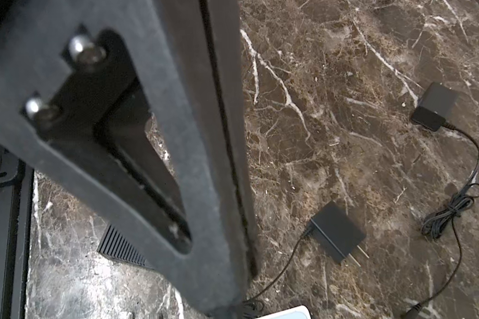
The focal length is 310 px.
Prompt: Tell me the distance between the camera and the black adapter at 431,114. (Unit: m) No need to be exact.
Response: approx. 0.38 metres

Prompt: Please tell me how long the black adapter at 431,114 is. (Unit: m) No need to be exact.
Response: approx. 0.05 metres

